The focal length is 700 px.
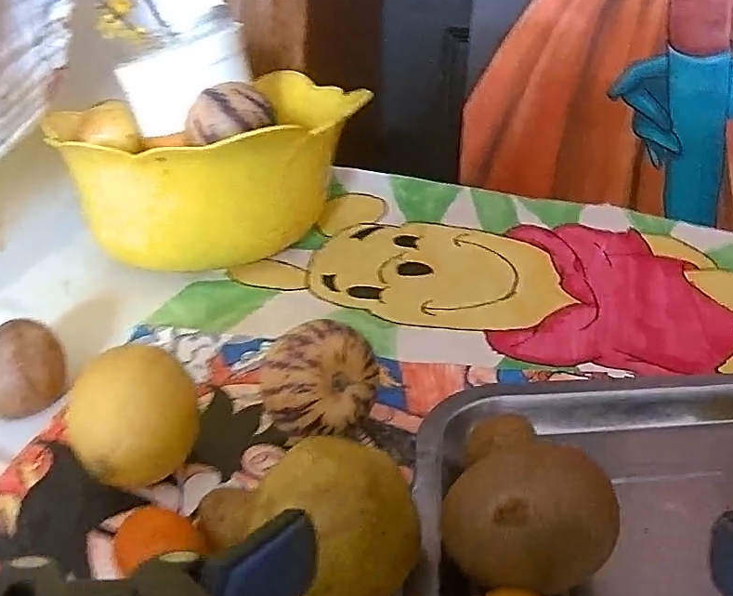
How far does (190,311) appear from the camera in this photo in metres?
0.399

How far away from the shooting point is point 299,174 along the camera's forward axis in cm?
41.1

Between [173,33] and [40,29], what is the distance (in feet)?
0.330

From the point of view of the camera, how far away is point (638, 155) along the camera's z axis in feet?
2.341

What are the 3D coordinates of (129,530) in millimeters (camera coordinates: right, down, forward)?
(-83, 75, 214)

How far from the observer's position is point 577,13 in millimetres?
665

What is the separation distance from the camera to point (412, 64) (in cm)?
73.9

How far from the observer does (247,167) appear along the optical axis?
377 mm

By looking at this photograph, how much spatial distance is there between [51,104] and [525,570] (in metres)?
0.423

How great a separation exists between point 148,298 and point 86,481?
165 millimetres

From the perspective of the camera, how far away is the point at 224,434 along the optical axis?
299 mm

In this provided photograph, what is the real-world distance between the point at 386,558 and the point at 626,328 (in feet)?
0.789

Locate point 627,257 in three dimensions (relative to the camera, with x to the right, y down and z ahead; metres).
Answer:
(0.181, -0.030, 0.458)

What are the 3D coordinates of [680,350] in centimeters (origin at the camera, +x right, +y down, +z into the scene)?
(17.3, 2.8, 35.4)

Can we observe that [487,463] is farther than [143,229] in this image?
No

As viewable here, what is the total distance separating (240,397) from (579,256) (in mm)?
258

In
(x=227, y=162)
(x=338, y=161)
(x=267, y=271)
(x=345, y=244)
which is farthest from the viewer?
(x=338, y=161)

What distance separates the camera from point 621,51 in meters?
0.669

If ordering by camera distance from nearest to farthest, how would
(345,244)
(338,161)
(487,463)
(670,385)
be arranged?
(487,463) < (670,385) < (345,244) < (338,161)

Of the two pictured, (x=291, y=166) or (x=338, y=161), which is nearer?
(x=291, y=166)

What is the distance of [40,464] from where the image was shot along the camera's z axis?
0.278 m

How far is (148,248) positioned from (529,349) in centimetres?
23.3

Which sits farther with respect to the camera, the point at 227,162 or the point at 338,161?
the point at 338,161
